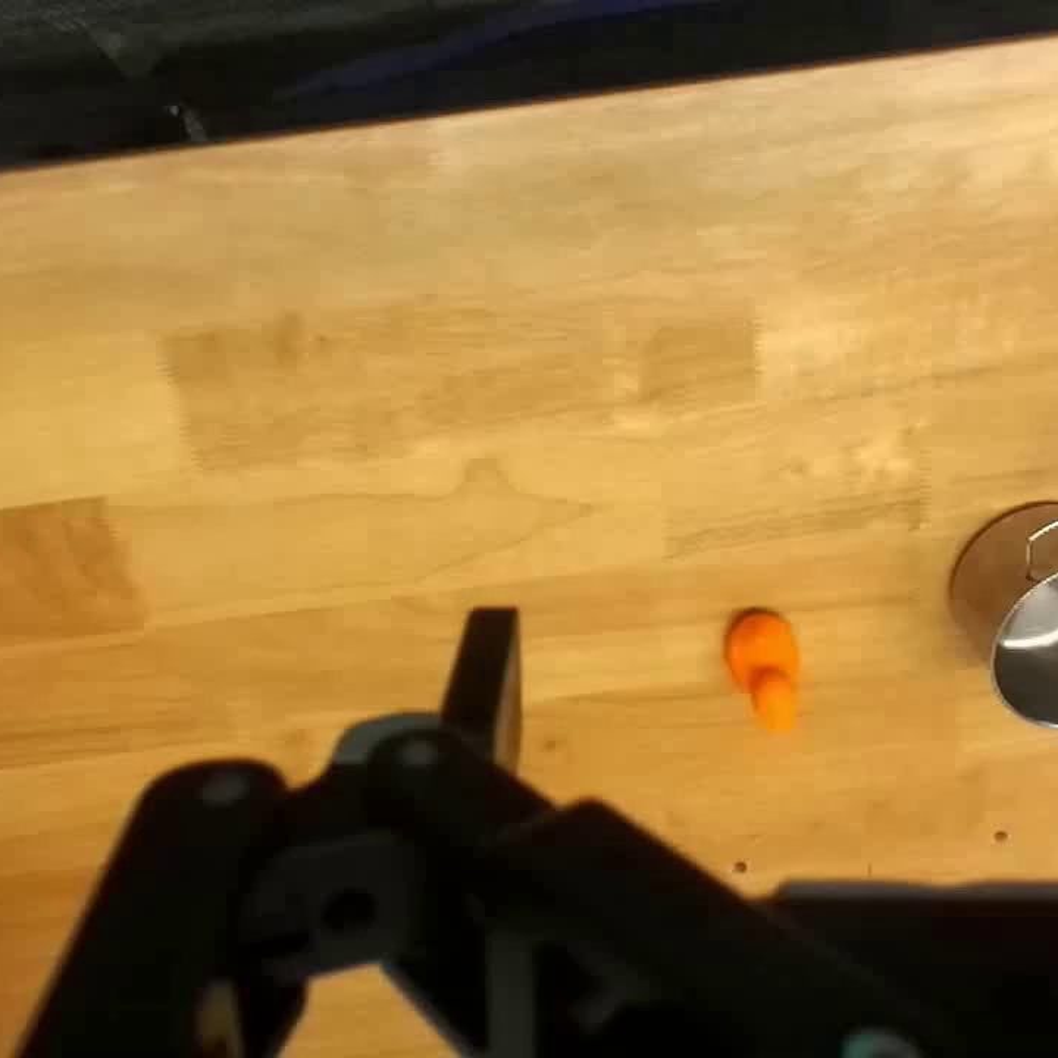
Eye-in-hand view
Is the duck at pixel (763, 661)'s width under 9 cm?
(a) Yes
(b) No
(a)
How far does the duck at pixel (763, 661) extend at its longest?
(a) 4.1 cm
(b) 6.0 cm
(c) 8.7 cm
(b)
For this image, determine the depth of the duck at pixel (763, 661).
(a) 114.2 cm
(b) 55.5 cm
(b)
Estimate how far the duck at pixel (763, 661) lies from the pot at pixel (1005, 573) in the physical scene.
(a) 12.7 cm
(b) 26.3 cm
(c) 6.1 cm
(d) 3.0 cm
(a)
